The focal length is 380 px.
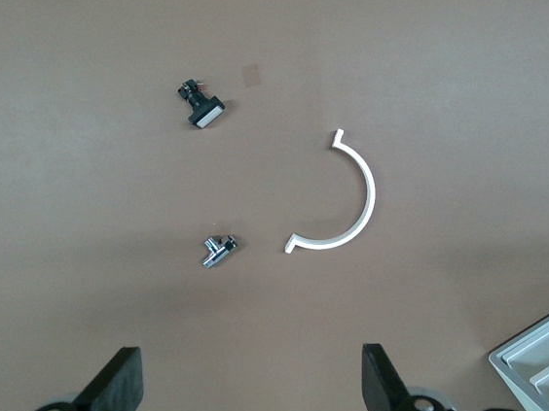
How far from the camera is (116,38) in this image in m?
0.55

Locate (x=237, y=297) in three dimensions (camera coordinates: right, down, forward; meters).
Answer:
(-0.059, 0.145, 0.590)

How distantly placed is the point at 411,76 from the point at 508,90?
5.52 inches

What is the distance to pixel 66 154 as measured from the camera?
571 mm

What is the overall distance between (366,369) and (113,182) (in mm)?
524

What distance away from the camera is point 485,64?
0.53m

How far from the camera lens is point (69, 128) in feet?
1.86

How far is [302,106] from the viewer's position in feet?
1.80

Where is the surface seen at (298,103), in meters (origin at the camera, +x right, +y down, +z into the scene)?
(0.034, -0.148, 0.548)

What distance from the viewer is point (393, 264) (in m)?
0.57

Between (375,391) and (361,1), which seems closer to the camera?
(375,391)

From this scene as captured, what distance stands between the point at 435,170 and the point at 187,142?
0.37 meters

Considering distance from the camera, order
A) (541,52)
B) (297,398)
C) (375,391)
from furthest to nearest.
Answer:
(297,398) > (541,52) > (375,391)

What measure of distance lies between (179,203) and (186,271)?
107mm

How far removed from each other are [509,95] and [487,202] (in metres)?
0.15

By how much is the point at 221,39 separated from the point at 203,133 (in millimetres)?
136

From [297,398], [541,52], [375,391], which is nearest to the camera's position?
[375,391]

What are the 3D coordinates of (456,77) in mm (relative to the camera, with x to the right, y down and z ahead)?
(258, -182, 534)

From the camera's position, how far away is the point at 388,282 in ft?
1.89

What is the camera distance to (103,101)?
55.9 cm

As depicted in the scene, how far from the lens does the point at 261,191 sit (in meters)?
0.57

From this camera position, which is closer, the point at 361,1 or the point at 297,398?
the point at 361,1
